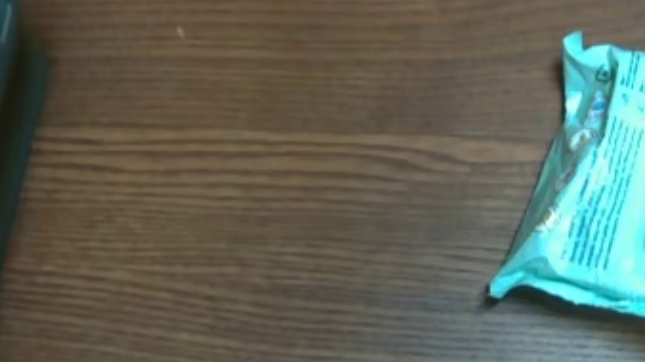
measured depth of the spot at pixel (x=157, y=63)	31.8cm
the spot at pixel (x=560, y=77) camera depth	27.2cm
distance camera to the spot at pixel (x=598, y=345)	21.8cm
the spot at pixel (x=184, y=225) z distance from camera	27.5cm
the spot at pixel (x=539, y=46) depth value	28.1cm
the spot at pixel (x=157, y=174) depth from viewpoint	29.0cm
